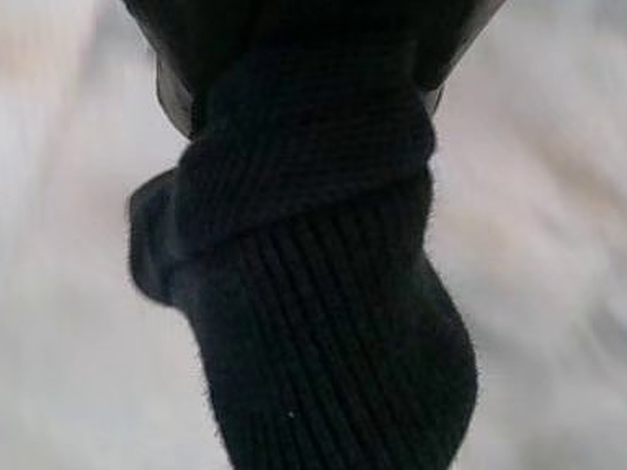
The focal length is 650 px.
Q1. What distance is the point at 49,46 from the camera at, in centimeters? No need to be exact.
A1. 61 cm

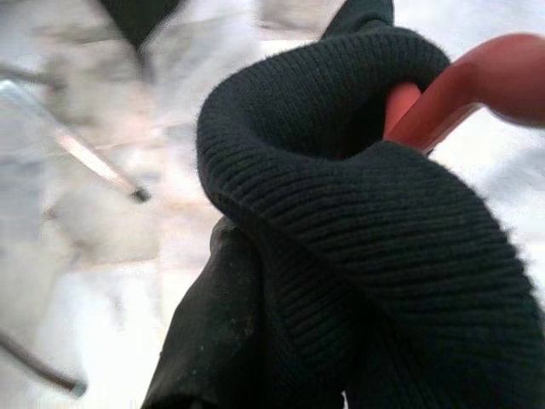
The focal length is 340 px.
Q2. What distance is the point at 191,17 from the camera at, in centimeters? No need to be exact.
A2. 88 cm

